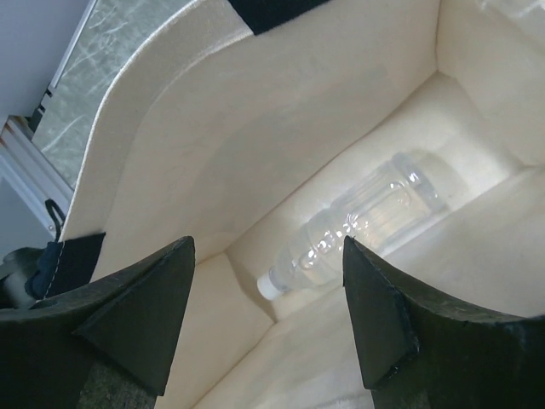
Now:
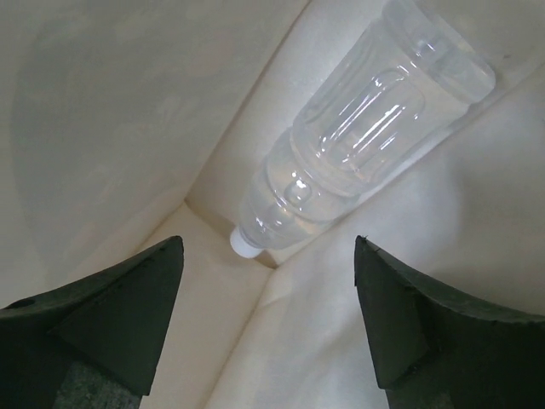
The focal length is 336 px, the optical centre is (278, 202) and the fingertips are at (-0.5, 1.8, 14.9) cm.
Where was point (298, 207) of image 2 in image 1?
[324, 255]
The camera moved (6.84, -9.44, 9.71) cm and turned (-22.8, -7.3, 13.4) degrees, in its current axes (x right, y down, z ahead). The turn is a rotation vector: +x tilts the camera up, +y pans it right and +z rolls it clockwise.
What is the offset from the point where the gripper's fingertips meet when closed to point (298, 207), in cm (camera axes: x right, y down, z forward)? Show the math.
In image 1: (324, 255)
Lens distortion: small
Without the rotation = (324, 255) rotated by (22.8, 7.3, -13.4) degrees = (366, 102)
Disparity in y = 102 - 207 = -105 px
Pixels from centre = 102 - 202 = -100 px
Depth = (focal length * move down - pixels from centre * move ahead) / disparity = (336 * (-9.44) - (-100) * 9.71) / (-105) = (-3171.84 - (-971)) / (-105) = -2200.84 / (-105) = 21.0 cm
Right of the camera = (x - centre x) * depth / focal length = (298 - 278) * 21.0 / 336 = 1.2 cm
Down from the camera = (y - centre y) * depth / focal length = (207 - 202) * 21.0 / 336 = 0.3 cm
From the fingertips = (right, down, depth) - fingertips = (1.2, 0.3, 21.0) - (-0.5, 1.8, 14.9) = (1.7, -1.5, 6.1) cm
Would the fingertips close on that exact spot? no
